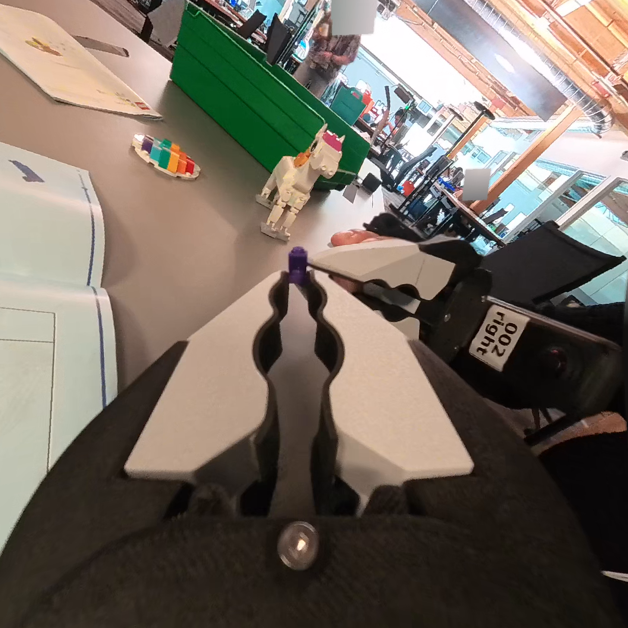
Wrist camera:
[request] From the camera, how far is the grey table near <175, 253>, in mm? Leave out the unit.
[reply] 241
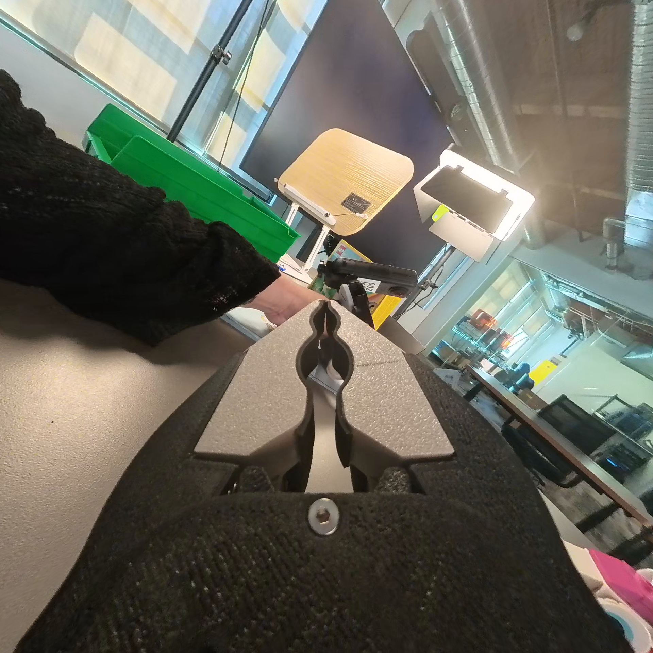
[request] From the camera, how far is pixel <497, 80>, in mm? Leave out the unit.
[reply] 2515
